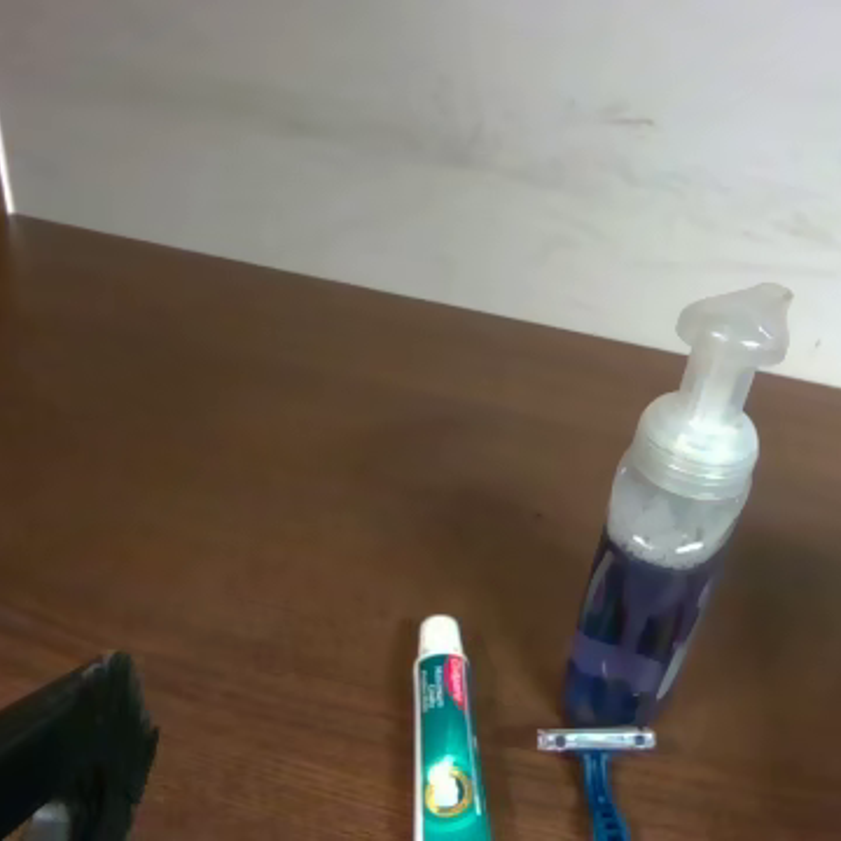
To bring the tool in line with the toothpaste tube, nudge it left.
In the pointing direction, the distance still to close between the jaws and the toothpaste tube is 10.5 cm.
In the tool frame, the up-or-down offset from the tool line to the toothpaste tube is 14.6 cm down.
